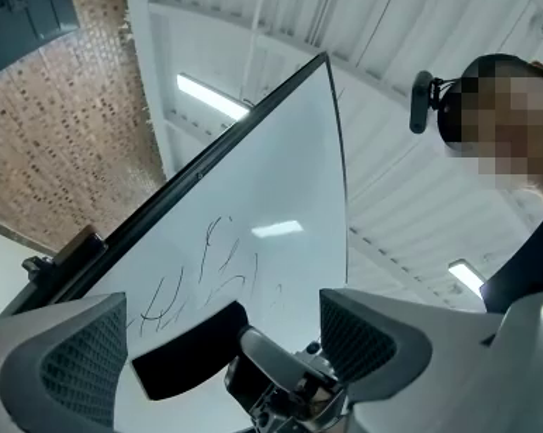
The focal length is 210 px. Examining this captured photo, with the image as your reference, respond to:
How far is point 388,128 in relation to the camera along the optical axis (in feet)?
5.293

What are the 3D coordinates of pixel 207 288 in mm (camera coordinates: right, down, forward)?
(-84, 101, 277)

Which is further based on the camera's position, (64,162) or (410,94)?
(64,162)

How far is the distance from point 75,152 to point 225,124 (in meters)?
1.868

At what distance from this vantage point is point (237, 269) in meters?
0.321

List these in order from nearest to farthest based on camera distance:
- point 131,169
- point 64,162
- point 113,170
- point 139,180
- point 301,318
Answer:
point 301,318, point 64,162, point 113,170, point 131,169, point 139,180

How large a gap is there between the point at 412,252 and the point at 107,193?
4186mm

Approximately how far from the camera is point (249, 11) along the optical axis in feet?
4.136

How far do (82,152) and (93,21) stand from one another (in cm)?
141.3

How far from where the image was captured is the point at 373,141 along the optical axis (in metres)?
1.774

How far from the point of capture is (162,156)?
3.210 metres

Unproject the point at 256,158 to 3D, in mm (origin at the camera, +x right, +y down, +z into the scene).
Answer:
(-20, -83, 293)

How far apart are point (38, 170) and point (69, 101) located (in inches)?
31.13

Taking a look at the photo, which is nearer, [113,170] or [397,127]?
[397,127]

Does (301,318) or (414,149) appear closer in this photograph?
(301,318)

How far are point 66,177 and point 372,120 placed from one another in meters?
3.173

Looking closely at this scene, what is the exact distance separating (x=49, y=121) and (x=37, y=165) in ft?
1.568

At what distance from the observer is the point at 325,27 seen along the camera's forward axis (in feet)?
3.915

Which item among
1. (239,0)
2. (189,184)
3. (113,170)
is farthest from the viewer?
(113,170)

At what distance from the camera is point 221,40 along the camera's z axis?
1.527m

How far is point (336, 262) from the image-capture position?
0.898 meters

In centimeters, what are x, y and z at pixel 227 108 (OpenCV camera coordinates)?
(-37.1, -96.0, 170.4)

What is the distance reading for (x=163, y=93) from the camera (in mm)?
2382
